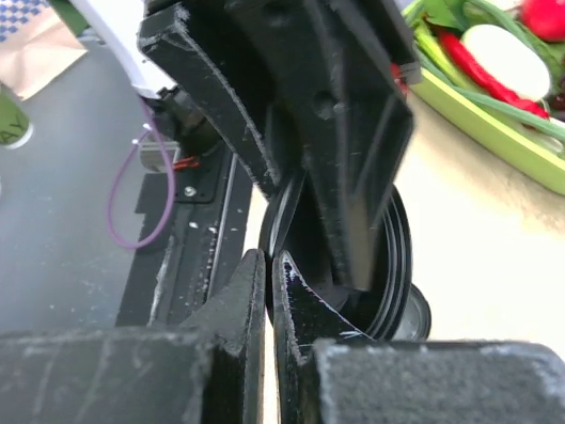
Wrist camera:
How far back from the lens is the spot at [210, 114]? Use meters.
0.154 meters, roughly.
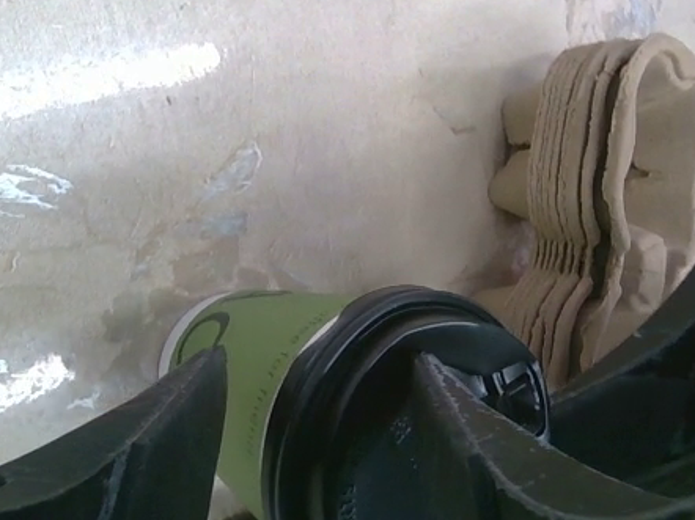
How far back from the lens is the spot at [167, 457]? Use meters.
0.097 meters, roughly.
